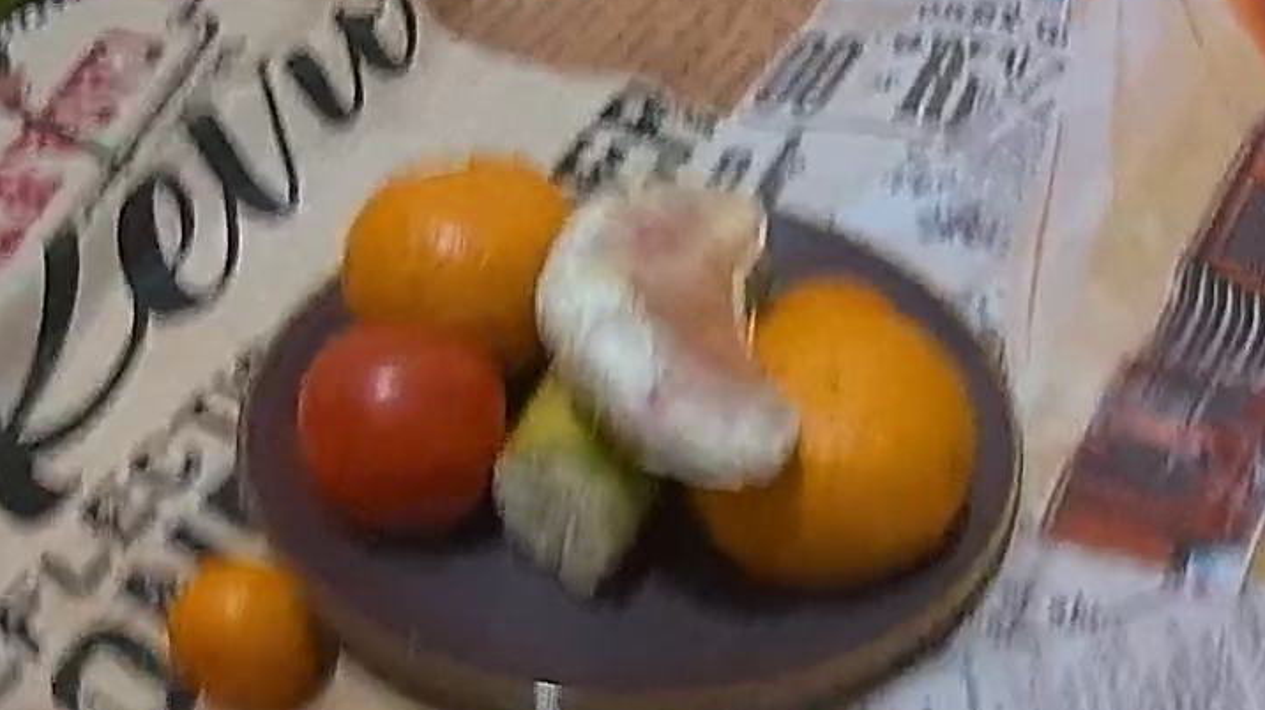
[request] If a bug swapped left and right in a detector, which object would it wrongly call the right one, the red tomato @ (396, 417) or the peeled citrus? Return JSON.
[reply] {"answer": "the red tomato"}
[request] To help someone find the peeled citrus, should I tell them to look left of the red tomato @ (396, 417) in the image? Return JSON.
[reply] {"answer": "no"}
